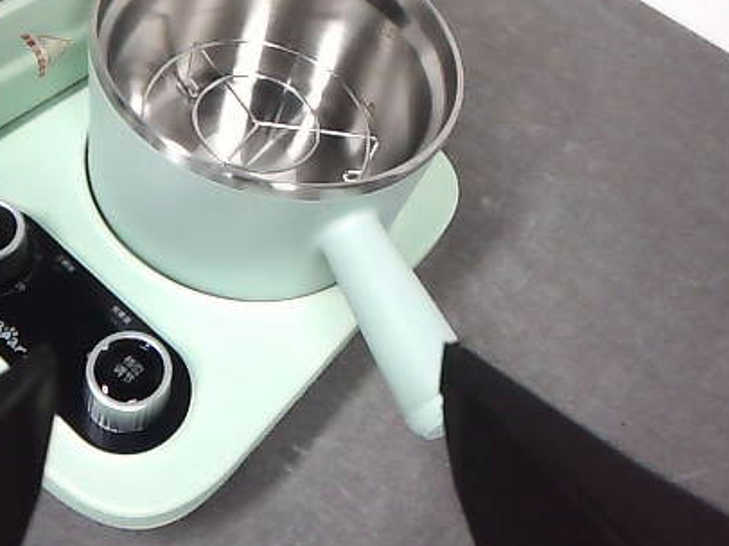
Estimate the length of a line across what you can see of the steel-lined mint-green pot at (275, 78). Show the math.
Physical span ≈ 14.1 cm
Edge pixels: (90, 171), (417, 180)
Apparent span = √((417 - 90)² + (180 - 171)²) = 327 px
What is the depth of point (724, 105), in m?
0.592
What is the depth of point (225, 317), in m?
0.351
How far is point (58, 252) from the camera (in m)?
0.353
